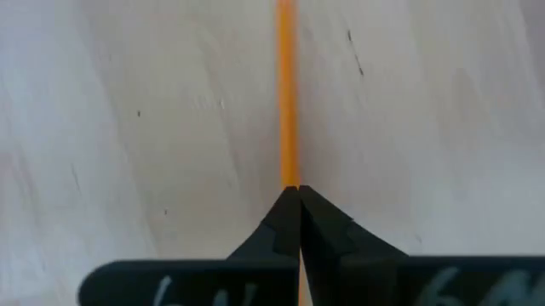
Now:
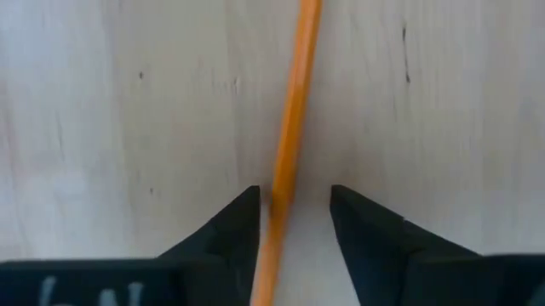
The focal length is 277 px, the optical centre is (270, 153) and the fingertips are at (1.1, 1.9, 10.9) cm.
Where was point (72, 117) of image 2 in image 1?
[84, 160]
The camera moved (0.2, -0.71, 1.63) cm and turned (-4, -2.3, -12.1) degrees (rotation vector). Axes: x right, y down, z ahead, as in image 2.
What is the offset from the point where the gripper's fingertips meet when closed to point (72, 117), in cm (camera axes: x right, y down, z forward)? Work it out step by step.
In image 1: (84, 160)
Lens distortion: small
With the camera's turn undone = (84, 160) rotated by (4, 2.3, 12.1) degrees = (103, 104)
Shift in x = 103 - 72 = 31 px
Pixels from centre = 103 - 270 = -167 px
Depth = (focal length × move right - pixels from centre × move ahead) / shift = (277 × 0.2 - (-167) × 1.63) / 31 = (55.4 - (-272.21)) / 31 = 327.61 / 31 = 10.6 cm
Right of the camera = (x - centre x) × depth / focal length = (72 - 270) × 10.6 / 277 = -7.6 cm
Down from the camera = (y - centre y) × depth / focal length = (117 - 153) × 10.6 / 277 = -1.4 cm
From the fingertips = (right, down, depth) - fingertips = (-7.6, -1.4, 10.6) - (1.1, 1.9, 10.9) = (-8.7, -3.3, -0.3) cm
Would the fingertips close on that exact spot? no
